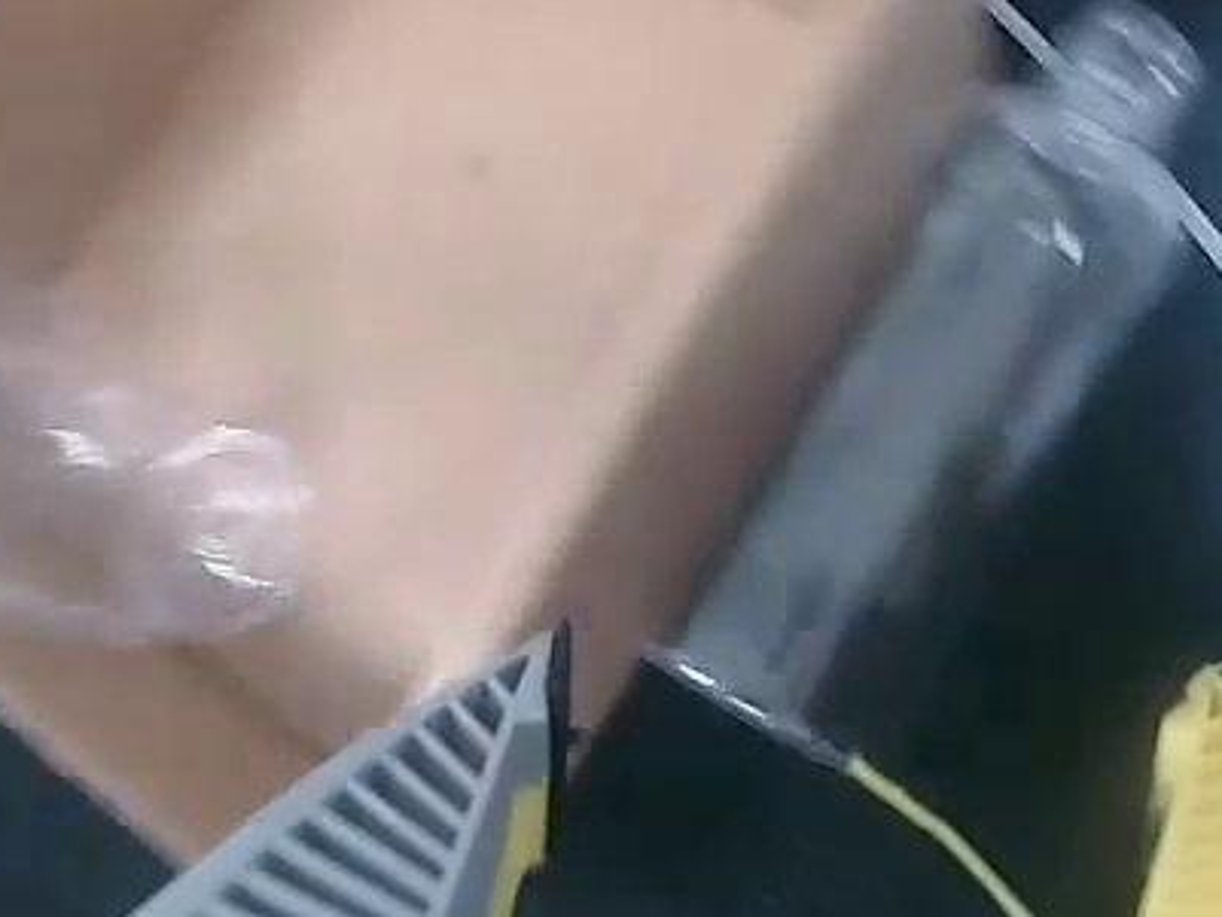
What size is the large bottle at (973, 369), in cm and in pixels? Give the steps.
Physical span: about 12.4 cm
Edge pixels: (779, 711), (1169, 25)
Span in the image = sqrt((1169 - 779)^2 + (711 - 25)^2) = 789 px
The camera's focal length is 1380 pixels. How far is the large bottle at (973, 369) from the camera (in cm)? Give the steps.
Depth = focal length * physical span / span in the image = 1380 * 12.4 / 789 = 21.7 cm
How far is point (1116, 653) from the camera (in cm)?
19.9
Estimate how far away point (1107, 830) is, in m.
0.195
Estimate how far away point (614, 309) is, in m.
0.240
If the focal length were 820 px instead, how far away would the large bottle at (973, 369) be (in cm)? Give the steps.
Depth = focal length * physical span / span in the image = 820 * 12.4 / 789 = 12.9 cm
